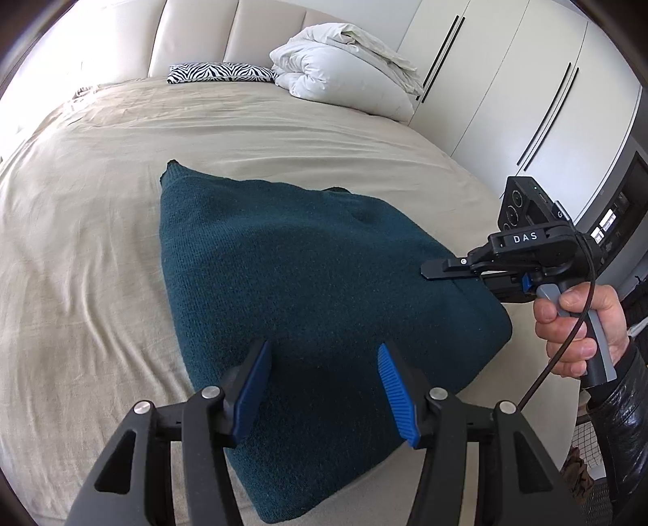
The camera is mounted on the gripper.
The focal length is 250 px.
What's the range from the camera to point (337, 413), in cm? Approximately 10.2 cm
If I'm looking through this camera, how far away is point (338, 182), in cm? Approximately 36.1 cm
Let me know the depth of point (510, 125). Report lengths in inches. Approximately 40.7 in
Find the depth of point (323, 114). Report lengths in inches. Approximately 27.2 in
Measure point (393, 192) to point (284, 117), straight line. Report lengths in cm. Approximately 39.6 cm
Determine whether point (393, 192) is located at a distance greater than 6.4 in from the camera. Yes
